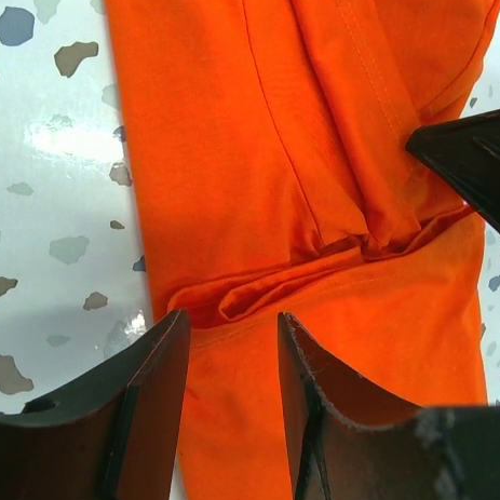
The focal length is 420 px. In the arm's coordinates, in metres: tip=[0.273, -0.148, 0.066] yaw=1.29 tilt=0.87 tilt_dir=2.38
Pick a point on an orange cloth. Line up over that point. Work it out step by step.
Orange cloth: at (275, 100)
Where the gripper would land: (182, 293)
Error right in the image: about 0.048 m
Error up in the image: about 0.091 m
Image right, in the arm's axes = (cos(yaw), sin(yaw)) = (cos(1.29), sin(1.29)) = (0.277, 0.961)
Image up, in the arm's axes = (-sin(yaw), cos(yaw)) = (-0.961, 0.277)
Move = error right * image right + error up * image up = 0.048 * (0.277, 0.961) + 0.091 * (-0.961, 0.277) = (-0.074, 0.071) m
Target = tip + move = (0.273, -0.148) + (-0.074, 0.071) = (0.199, -0.077) m
Distance to move = sqrt((-0.074)^2 + 0.071^2) = 0.103 m
Lined up before moving (within 0.02 m)? 0.103 >= 0.02, so no
